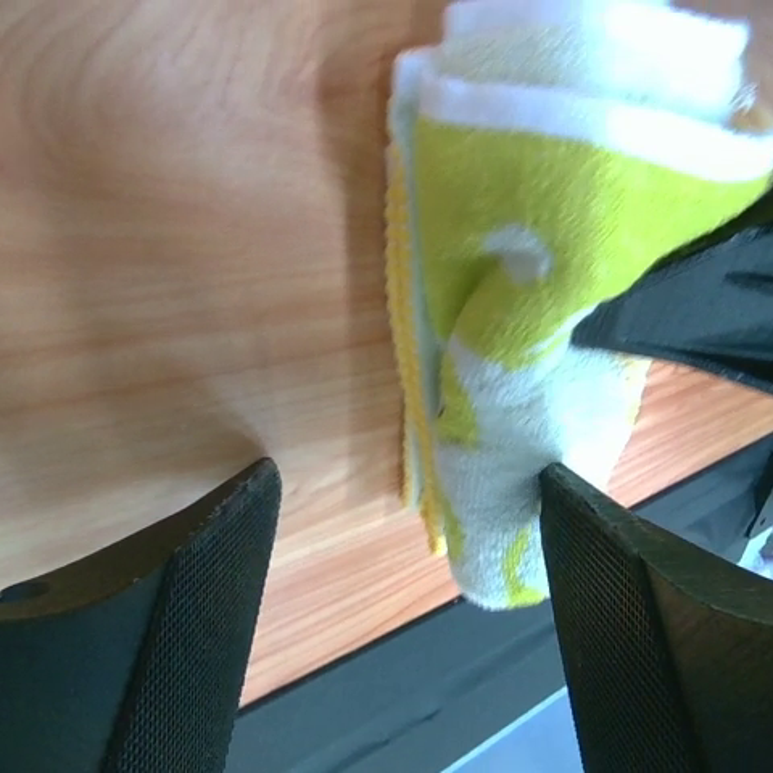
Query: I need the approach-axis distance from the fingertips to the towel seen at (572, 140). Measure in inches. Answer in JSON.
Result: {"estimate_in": 0.5}
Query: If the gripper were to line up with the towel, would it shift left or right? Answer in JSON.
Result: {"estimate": "right"}
